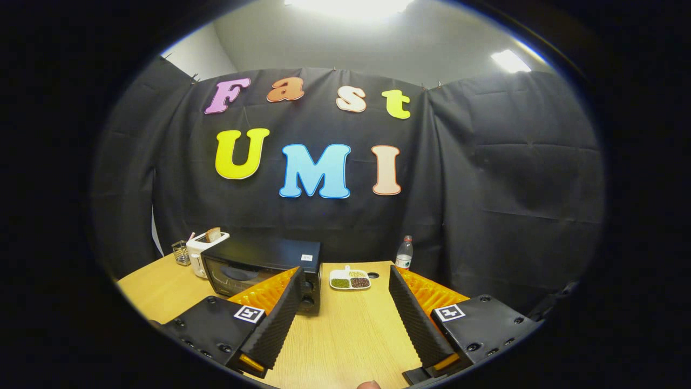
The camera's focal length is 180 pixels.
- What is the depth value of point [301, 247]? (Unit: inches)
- 19.8 inches
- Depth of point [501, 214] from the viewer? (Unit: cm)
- 57.9 centimeters
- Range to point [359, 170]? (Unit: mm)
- 901 millimeters
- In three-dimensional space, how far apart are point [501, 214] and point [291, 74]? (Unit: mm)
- 1478 millimeters
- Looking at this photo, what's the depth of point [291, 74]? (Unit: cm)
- 80.2 centimeters
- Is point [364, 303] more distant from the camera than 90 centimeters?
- No
